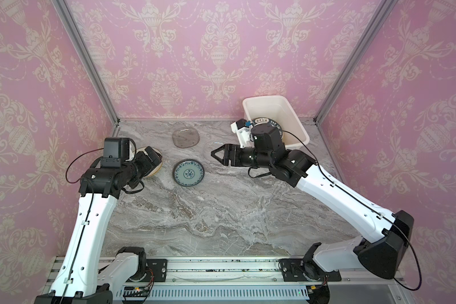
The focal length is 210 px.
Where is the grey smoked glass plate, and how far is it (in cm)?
(184, 137), 115.8 cm
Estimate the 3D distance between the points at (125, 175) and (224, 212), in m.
0.513
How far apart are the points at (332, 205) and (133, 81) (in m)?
0.993
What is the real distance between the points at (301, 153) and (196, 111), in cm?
78.4
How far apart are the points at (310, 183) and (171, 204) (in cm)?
61.3
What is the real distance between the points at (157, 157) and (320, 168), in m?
0.444
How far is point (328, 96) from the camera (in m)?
1.133
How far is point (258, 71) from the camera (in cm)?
102.8
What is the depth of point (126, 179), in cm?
52.5
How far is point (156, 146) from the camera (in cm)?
111.0
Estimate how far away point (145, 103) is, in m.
1.193
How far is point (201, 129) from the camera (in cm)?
119.4
